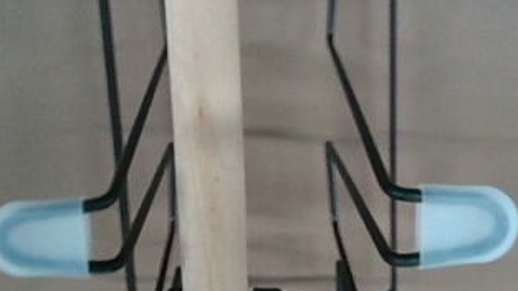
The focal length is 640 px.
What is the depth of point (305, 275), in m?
0.352
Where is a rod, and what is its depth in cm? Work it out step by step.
Pixel: (197, 10)
Edges: (170, 77), (241, 72)
Size in the image = sqrt((241 - 170)^2 + (77 - 72)^2) = 71 px
True size: about 1.4 cm
Distance from the camera = focal length * true size / size in the image = 640 * 1.4 / 71 = 12.6 cm
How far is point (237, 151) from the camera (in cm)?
12.3
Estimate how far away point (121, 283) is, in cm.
35.9
